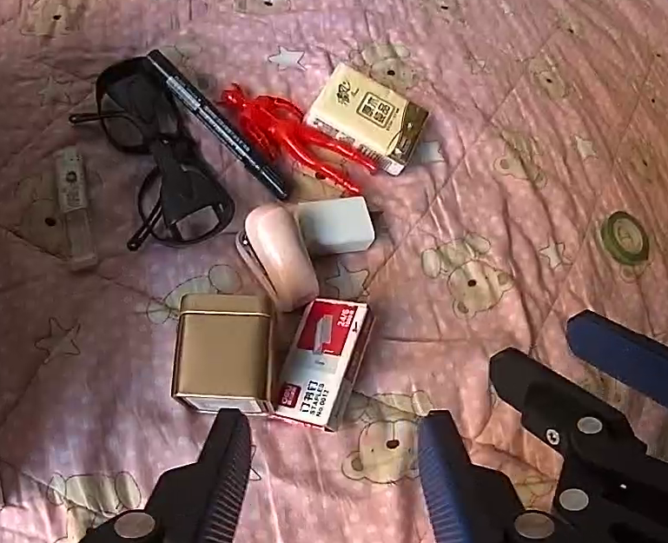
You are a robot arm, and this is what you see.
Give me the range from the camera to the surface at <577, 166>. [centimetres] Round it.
43 centimetres

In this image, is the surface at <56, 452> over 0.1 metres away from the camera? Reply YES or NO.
YES

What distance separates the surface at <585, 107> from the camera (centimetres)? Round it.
47 centimetres

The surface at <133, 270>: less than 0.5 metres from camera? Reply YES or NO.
YES

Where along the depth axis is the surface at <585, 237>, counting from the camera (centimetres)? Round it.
40 centimetres

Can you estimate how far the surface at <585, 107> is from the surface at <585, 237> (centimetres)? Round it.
16 centimetres

